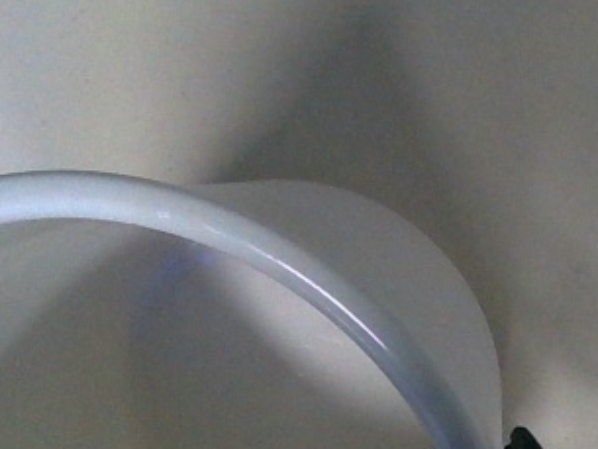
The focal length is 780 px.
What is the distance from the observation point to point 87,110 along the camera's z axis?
0.17m

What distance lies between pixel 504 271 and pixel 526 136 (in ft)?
0.09

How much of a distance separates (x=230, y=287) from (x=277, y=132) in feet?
0.12

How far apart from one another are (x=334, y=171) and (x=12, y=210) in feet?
0.29

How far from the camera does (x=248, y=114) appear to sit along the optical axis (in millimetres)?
164

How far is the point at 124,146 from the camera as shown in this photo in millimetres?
169

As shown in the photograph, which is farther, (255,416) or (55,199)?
(255,416)

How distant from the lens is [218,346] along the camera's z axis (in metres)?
0.17

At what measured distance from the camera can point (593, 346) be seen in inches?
5.79

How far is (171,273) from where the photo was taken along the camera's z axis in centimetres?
17.4

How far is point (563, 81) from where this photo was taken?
0.491ft

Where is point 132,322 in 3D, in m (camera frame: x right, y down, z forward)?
(-0.035, 0.021, 0.172)

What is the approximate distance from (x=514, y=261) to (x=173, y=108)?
7.6cm

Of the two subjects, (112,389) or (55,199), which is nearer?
(55,199)

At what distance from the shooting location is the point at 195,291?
17.3cm

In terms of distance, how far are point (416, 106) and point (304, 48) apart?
0.03 metres

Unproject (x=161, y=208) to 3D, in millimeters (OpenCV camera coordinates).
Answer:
(-12, -1, 75)

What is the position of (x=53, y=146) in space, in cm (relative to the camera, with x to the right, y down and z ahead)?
(-5.0, -1.6, 17.3)

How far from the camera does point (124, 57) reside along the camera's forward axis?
170mm

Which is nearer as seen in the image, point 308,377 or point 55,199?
point 55,199

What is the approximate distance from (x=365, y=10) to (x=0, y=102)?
0.08 m
